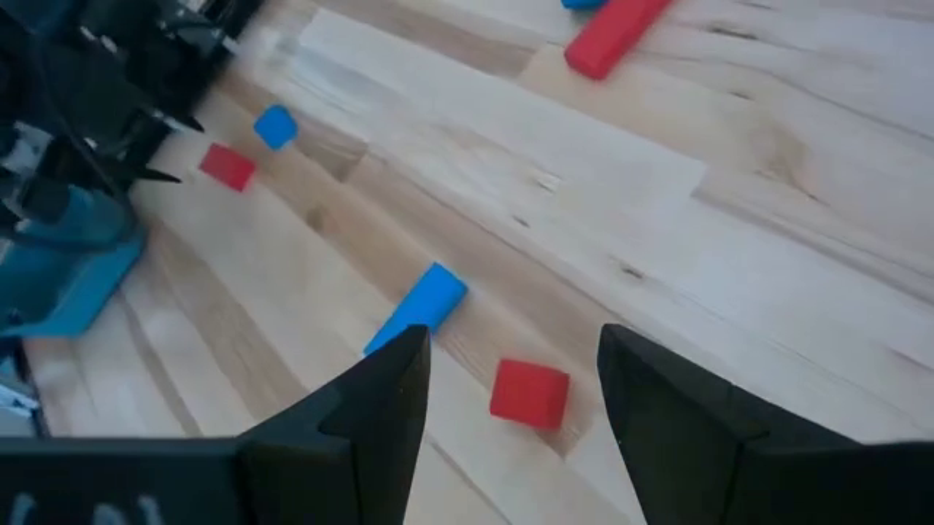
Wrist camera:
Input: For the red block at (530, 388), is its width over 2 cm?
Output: Yep.
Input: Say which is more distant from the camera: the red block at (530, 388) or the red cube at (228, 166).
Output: My answer is the red cube.
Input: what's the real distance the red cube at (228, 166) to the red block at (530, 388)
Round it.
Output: About 14 in apart.
